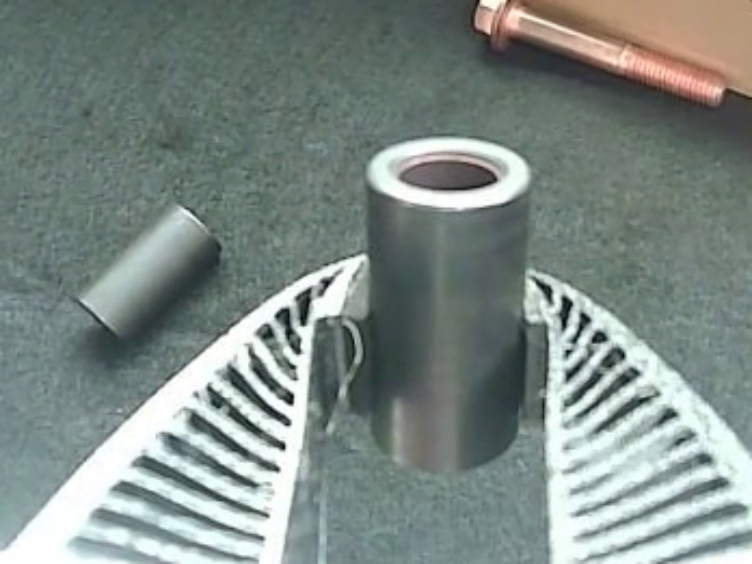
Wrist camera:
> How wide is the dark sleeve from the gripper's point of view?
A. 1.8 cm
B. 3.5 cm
A. 1.8 cm
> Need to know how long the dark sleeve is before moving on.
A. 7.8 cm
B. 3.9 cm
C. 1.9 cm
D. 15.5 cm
B. 3.9 cm
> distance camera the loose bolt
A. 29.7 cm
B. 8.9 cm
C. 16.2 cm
A. 29.7 cm
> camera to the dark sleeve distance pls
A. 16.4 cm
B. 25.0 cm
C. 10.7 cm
C. 10.7 cm
